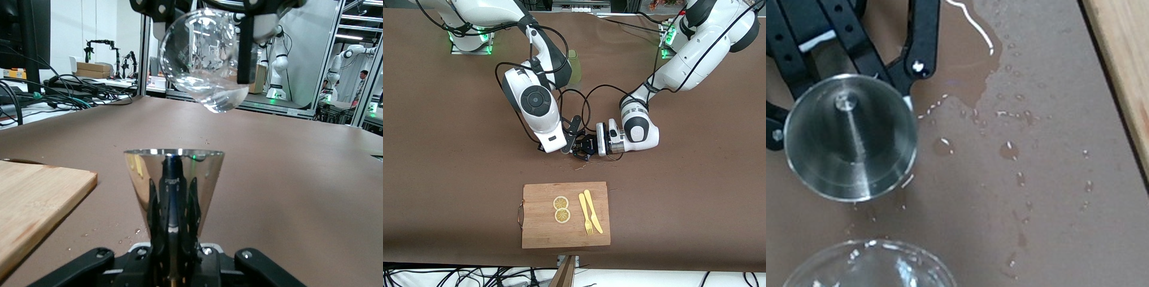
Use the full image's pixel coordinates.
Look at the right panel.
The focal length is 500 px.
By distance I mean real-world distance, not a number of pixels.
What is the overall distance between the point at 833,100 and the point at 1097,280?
22.8 cm

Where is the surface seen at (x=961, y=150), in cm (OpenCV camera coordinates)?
(0.2, 0.4, 30.9)

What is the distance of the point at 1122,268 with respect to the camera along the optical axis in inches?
12.53

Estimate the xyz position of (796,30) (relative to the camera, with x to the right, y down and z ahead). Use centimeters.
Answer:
(-5.9, -4.1, 18.0)

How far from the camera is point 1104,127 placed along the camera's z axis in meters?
0.308

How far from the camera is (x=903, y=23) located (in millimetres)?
299

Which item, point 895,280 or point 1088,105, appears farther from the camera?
point 1088,105

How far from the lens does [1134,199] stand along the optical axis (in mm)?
313

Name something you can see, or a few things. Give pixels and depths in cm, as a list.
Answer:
- metal cup [851,138]: 16.6 cm
- wet puddle [965,62]: 30.3 cm

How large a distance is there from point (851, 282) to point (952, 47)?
7.13 inches

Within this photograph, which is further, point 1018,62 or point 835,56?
point 1018,62

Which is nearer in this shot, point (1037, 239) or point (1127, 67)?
point (1127, 67)

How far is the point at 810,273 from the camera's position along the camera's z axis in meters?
0.155

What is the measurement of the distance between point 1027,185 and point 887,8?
13.6cm

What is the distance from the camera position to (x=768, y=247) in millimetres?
317

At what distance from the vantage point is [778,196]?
313mm

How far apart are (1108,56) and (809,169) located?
0.189 m

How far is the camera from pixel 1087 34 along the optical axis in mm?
301
